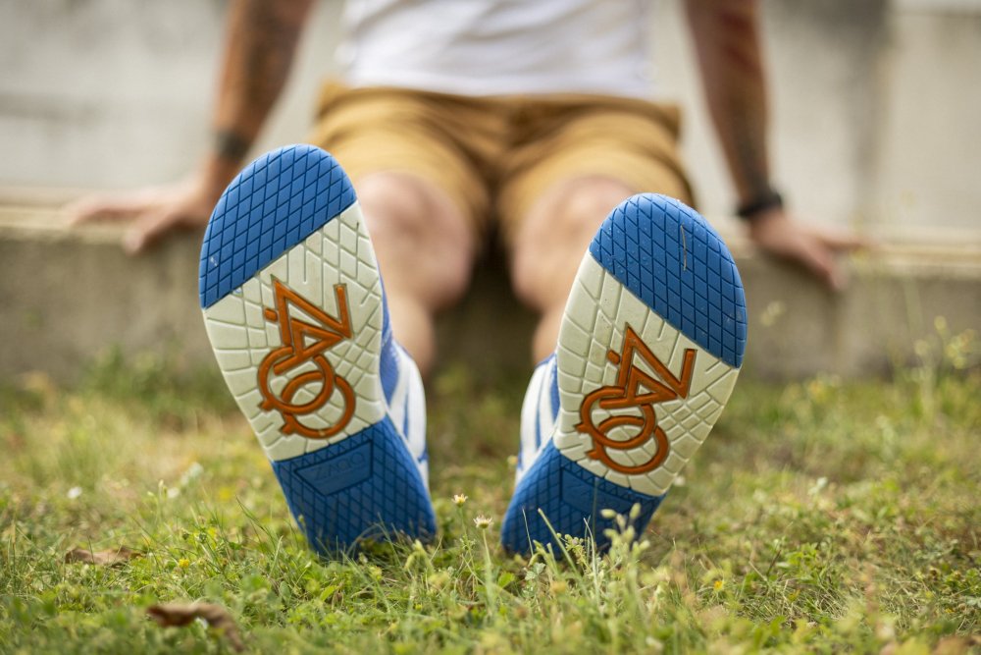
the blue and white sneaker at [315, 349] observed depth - 0.97 metres
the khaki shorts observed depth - 1.49 metres
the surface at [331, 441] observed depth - 0.99 metres
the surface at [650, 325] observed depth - 0.95 metres
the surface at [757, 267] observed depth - 1.70 metres
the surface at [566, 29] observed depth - 1.46 metres
